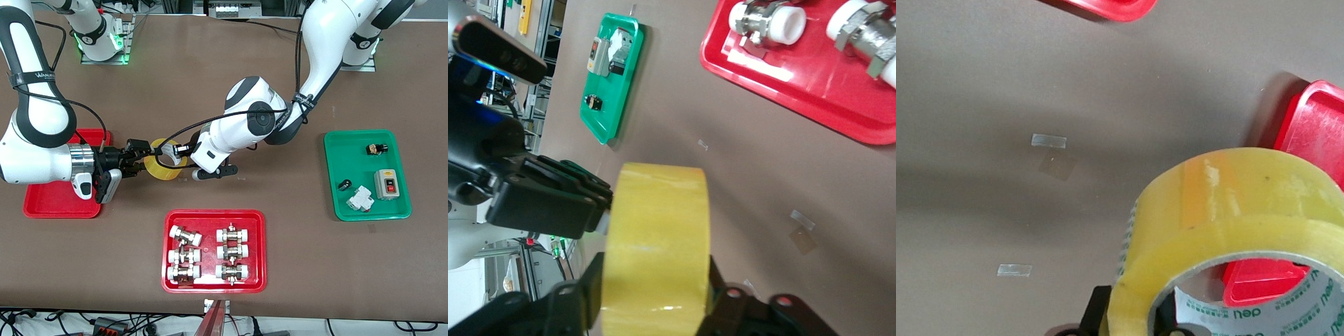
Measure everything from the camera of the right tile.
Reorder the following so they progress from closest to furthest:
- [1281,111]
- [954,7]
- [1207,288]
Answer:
[954,7]
[1281,111]
[1207,288]

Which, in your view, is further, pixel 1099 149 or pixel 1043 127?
pixel 1099 149

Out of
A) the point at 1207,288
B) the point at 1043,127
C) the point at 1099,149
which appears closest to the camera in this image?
the point at 1043,127

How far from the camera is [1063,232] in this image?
1.283 ft

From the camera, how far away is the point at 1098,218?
40.5cm

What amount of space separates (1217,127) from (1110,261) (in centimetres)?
20.1

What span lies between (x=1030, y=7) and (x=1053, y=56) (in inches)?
1.64

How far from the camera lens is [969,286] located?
365mm

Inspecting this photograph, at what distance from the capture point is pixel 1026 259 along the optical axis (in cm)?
38.2

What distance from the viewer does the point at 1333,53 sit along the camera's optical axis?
488 mm

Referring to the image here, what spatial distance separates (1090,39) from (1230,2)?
16.3 centimetres

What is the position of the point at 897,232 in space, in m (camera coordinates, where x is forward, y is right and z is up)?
(0.319, -0.178, -0.052)

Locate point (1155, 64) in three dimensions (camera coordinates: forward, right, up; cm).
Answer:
(37.0, 3.5, 10.3)

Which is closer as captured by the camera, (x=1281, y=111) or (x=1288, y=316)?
(x=1288, y=316)

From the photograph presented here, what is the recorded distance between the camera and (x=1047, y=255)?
15.45 inches

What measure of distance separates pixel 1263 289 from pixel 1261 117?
12.04 inches

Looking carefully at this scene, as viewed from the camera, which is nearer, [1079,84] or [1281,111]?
[1079,84]

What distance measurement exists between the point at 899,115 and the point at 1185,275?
25.9 centimetres

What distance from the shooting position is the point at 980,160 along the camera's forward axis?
32.8cm

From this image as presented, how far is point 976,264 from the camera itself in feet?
1.18

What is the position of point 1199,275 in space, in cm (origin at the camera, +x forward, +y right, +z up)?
(52.2, 11.2, -15.2)

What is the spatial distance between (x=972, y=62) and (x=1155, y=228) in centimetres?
23.5

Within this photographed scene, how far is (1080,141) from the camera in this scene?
0.36 m
